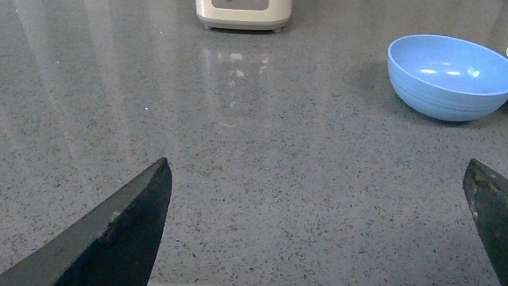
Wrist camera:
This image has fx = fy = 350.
### How far is the fingertip position from the blue bowl @ <452, 79> (cm)? Answer in JSON.
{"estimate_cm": 37.7}

